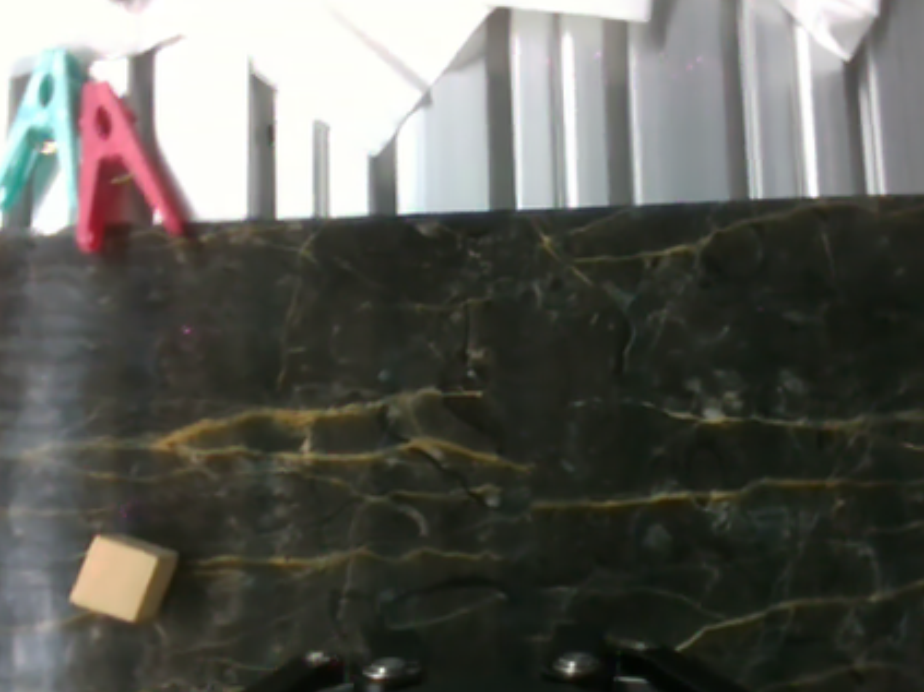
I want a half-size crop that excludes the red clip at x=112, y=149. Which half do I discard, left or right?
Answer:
left
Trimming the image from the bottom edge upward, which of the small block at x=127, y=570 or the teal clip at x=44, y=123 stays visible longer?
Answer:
the teal clip
